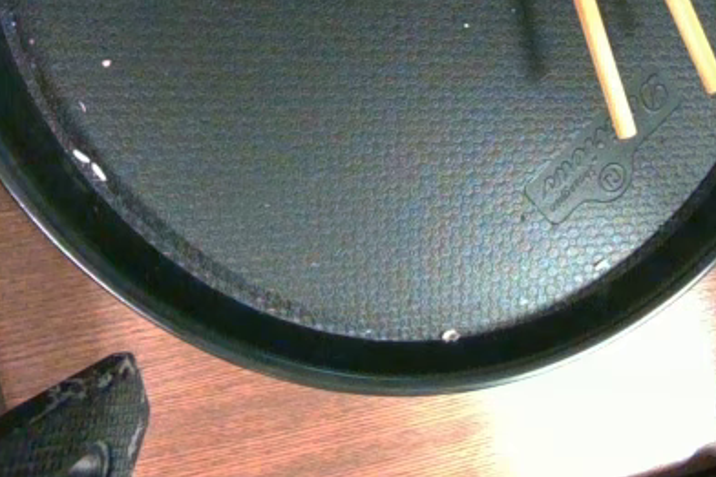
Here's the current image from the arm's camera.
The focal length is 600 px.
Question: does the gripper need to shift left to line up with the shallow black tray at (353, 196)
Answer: Yep

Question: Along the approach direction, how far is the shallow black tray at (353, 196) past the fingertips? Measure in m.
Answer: 0.145

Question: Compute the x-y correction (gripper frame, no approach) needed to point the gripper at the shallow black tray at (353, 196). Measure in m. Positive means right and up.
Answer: -0.034, -0.044

